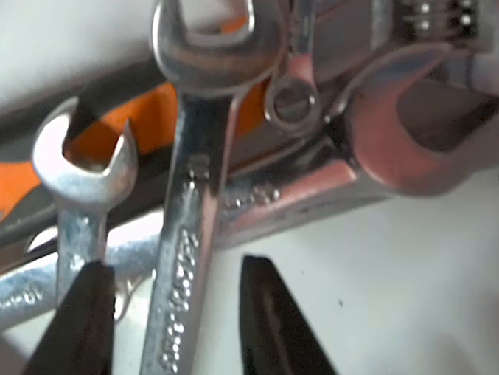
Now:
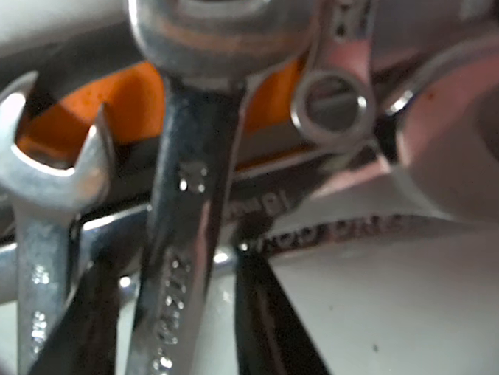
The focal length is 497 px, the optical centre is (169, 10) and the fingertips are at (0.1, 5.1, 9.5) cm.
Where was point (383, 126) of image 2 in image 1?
[333, 123]
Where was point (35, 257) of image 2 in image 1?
[73, 247]
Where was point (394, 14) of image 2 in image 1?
[326, 40]
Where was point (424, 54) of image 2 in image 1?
[353, 68]
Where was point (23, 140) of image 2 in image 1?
[68, 153]
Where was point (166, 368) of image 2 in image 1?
[179, 333]
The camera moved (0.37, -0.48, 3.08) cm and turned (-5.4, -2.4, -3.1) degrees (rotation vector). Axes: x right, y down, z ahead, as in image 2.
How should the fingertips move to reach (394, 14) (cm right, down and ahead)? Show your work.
In image 1: (326, 40)
Lens distortion: small
With the camera's turn undone = (326, 40) rotated by (5.4, 2.4, 3.1) degrees = (348, 2)
Parallax in x = 348 - 394 = -46 px
Pixels from centre = 348 - 169 = 179 px
Depth = (focal length * move right - pixels from centre * move ahead) / parallax = (497 * 0.37 - 179 * 3.08) / (-46) = (183.89 - 551.32) / (-46) = -367.43 / (-46) = 8.0 cm
Right of the camera = (x - centre x) * depth / focal length = (394 - 169) * 8.0 / 497 = 3.6 cm
Down from the camera = (y - centre y) * depth / focal length = (14 - 10) * 8.0 / 497 = 0.1 cm
Offset = (right, down, depth) - fingertips = (3.6, 0.1, 8.0) - (0.1, 5.1, 9.5) = (3.5, -5.0, -1.5) cm
Would the fingertips close on that exact spot? no
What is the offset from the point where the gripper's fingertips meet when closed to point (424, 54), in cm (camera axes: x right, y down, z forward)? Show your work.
In image 1: (353, 68)
Lens distortion: small
With the camera's turn undone = (353, 68) rotated by (5.4, 2.4, 3.1) degrees = (373, 32)
Parallax in x = 373 - 424 = -51 px
Pixels from centre = 373 - 169 = 204 px
Depth = (focal length * move right - pixels from centre * move ahead) / parallax = (497 * 0.37 - 204 * 3.08) / (-51) = (183.89 - 628.32) / (-51) = -444.43 / (-51) = 8.7 cm
Right of the camera = (x - centre x) * depth / focal length = (424 - 169) * 8.7 / 497 = 4.5 cm
Down from the camera = (y - centre y) * depth / focal length = (54 - 10) * 8.7 / 497 = 0.8 cm
Offset = (right, down, depth) - fingertips = (4.5, 0.8, 8.7) - (0.1, 5.1, 9.5) = (4.4, -4.3, -0.8) cm
Would the fingertips close on that exact spot? no
